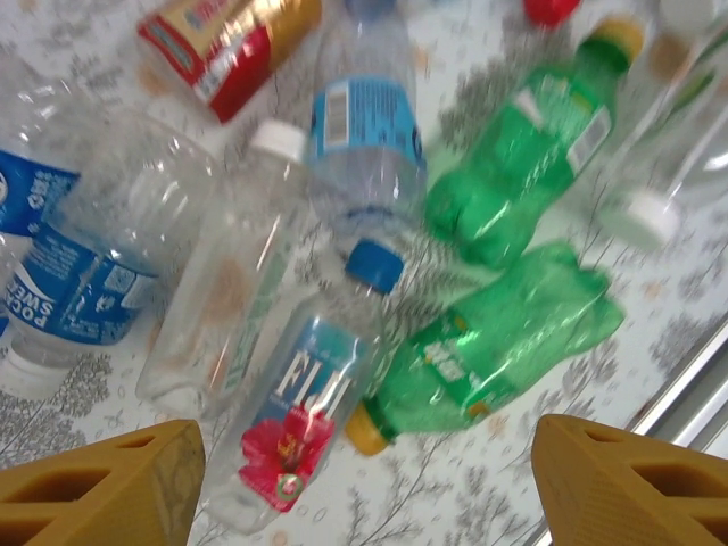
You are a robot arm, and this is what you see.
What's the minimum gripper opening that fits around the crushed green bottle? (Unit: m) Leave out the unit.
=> 0.057
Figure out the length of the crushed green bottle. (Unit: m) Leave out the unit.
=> 0.147
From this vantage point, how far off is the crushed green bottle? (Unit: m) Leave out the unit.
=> 0.229
